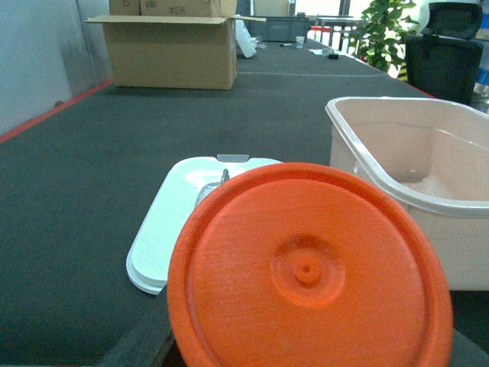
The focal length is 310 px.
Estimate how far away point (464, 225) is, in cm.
27.4
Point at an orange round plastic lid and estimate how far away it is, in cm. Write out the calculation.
Location: (301, 267)
Edge pixels: (170, 265), (439, 265)
Size in the image = 439 - 170 = 269 px
Actual size: about 5.6 cm
Depth = focal length * actual size / size in the image = 310 * 5.6 / 269 = 6.5 cm
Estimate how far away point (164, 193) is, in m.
0.519
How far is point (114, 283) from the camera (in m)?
0.366
